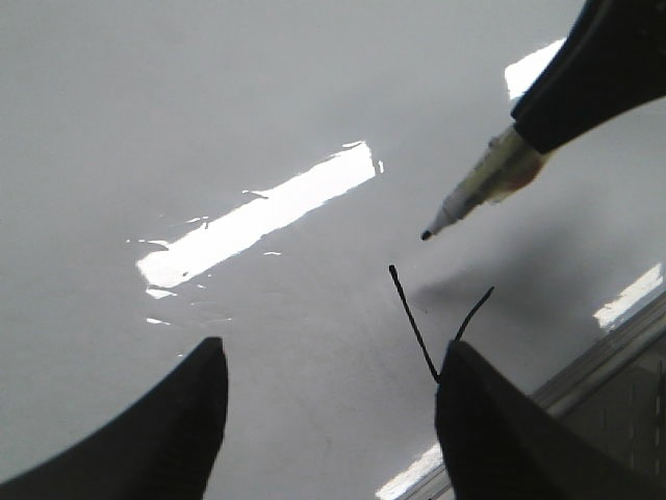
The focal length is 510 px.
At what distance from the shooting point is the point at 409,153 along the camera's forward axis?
363 mm

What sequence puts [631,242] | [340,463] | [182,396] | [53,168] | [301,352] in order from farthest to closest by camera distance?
[631,242], [53,168], [301,352], [340,463], [182,396]

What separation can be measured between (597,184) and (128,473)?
1.272ft

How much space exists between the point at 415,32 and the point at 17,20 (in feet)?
0.956

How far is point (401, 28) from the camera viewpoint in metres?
0.414

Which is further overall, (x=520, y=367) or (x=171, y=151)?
(x=171, y=151)

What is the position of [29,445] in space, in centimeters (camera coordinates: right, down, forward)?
(-14.8, 10.5, 25.2)

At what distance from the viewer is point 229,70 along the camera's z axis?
37.0cm

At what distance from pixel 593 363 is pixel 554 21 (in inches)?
11.52

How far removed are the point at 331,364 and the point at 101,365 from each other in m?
0.122

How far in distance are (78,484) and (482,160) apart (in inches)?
9.69

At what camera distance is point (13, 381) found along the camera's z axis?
262 mm

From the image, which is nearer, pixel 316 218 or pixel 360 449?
pixel 360 449

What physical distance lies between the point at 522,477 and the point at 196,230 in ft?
0.876

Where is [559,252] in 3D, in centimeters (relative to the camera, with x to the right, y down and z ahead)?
(15.2, 1.6, 34.8)

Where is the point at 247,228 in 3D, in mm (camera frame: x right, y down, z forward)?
(-54, 0, 318)

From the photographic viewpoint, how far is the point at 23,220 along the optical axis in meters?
0.298

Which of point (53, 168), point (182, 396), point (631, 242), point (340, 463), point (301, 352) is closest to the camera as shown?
point (182, 396)

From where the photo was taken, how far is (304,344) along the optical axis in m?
0.293

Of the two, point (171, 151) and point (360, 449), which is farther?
point (171, 151)

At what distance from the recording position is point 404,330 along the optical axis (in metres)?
0.307

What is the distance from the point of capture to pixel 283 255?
1.032 feet

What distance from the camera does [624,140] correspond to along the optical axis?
15.78 inches
